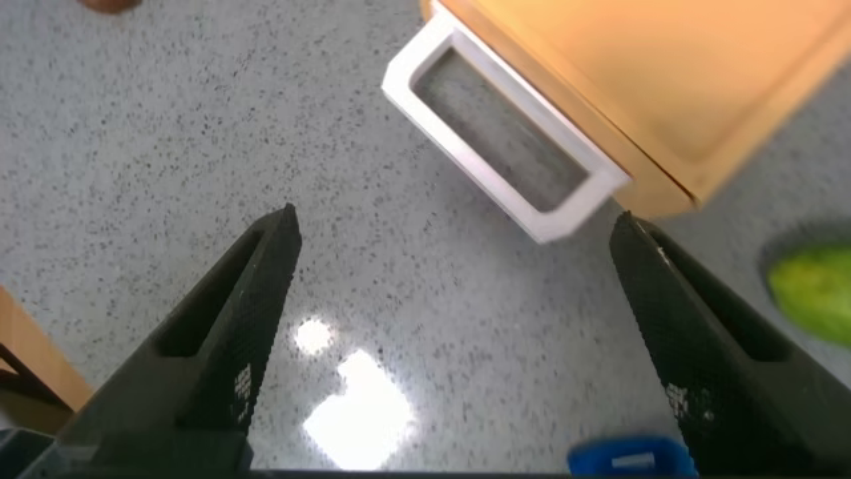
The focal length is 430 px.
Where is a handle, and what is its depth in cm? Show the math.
Position in the image: (444, 33)
Endpoints: (406, 45), (589, 215)
Apparent span = sqrt((589 - 406)^2 + (215 - 45)^2) = 250 px
Physical span: about 14.5 cm
Depth = focal length * physical span / apparent span = 430 * 14.5 / 250 = 24.9 cm
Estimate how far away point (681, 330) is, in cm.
8.5
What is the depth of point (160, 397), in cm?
6.2
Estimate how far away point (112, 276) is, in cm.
31.0
